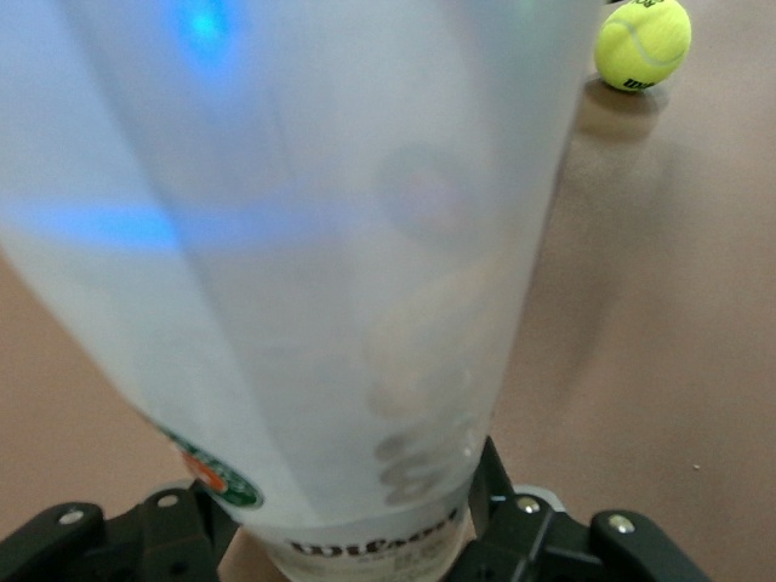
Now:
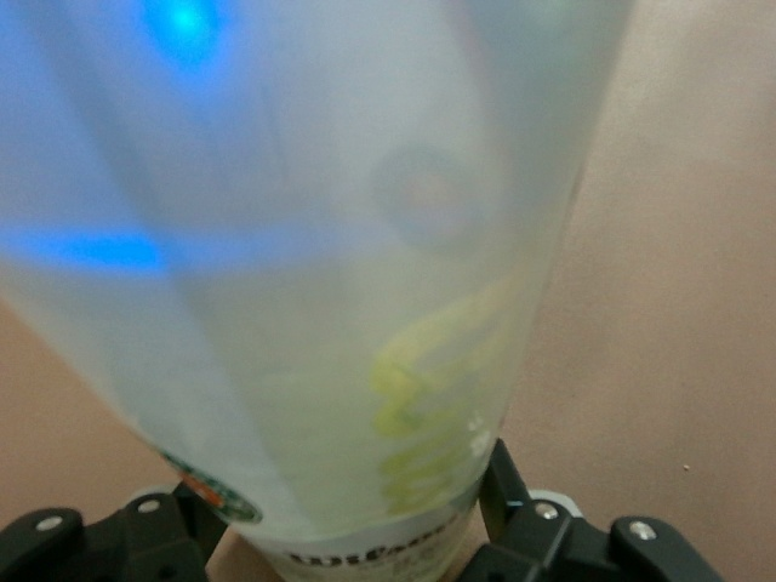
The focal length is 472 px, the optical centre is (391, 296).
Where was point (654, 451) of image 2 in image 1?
[664, 451]
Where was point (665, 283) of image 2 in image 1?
[674, 282]
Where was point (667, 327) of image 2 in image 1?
[677, 327]
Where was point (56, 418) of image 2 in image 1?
[73, 417]
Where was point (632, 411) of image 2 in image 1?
[642, 411]
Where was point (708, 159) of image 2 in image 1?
[718, 157]
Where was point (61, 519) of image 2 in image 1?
on the gripper
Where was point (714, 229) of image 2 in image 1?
[724, 228]
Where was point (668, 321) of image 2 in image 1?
[678, 321]
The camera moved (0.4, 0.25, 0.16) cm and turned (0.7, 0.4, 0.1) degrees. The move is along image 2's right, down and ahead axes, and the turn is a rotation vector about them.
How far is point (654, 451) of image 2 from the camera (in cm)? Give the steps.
Same point in image 1: (664, 451)
Lens distortion: small
With the camera's turn undone = (664, 451) rotated by (-0.7, -0.4, -0.1) degrees = (661, 456)
Disparity in x = 661 - 654 = 7 px, too small to triangulate
Estimated depth ≈ 19.7 cm
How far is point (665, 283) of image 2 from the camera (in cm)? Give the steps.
Same point in image 1: (674, 282)
Lens distortion: small
With the camera's turn undone = (674, 282) rotated by (-0.7, -0.4, -0.1) degrees = (669, 287)
Disparity in x = 669 - 665 = 4 px, too small to triangulate
Estimated depth ≈ 25.9 cm
